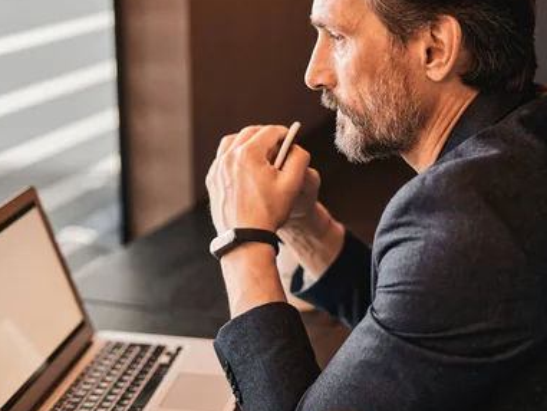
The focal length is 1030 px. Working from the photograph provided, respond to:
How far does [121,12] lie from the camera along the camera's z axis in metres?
2.07

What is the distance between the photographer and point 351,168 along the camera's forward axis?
7.88 ft

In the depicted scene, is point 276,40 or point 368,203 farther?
point 276,40

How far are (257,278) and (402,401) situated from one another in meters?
0.24

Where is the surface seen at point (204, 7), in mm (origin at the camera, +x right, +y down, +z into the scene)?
(-139, -399, 2102)

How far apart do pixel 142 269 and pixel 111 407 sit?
533 mm

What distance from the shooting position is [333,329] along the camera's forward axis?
4.92ft

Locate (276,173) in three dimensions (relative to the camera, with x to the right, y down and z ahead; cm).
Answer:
(0, -4, 120)

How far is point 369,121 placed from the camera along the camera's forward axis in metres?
1.12

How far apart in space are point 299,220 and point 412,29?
0.40 m

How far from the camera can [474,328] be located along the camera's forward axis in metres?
0.90

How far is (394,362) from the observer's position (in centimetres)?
91

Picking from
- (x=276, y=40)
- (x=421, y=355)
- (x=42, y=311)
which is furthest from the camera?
(x=276, y=40)

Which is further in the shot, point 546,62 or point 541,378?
point 546,62

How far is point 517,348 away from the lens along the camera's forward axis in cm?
91

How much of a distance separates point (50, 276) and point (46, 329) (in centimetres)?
10

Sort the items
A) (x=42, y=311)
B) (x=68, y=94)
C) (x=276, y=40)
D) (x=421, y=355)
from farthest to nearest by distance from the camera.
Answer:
1. (x=276, y=40)
2. (x=68, y=94)
3. (x=42, y=311)
4. (x=421, y=355)

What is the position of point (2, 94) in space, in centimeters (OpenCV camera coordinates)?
(-48, -20, 184)

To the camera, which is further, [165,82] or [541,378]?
[165,82]

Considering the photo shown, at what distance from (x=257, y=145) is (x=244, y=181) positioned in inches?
2.5

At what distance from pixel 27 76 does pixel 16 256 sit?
27.1 inches

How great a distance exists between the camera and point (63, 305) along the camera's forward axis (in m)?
1.39

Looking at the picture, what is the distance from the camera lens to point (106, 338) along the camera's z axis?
144cm
